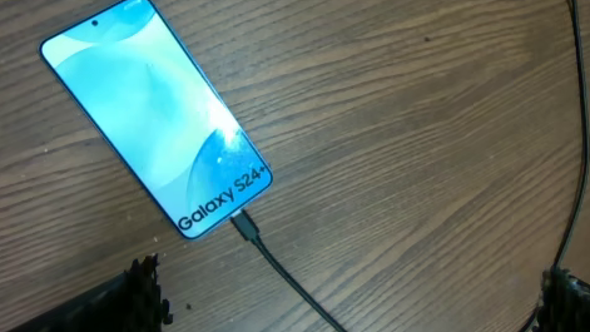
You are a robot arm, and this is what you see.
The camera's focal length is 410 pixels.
the phone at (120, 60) L/R of the gripper: Left
gripper-frame vertical shift to the phone: 7 mm up
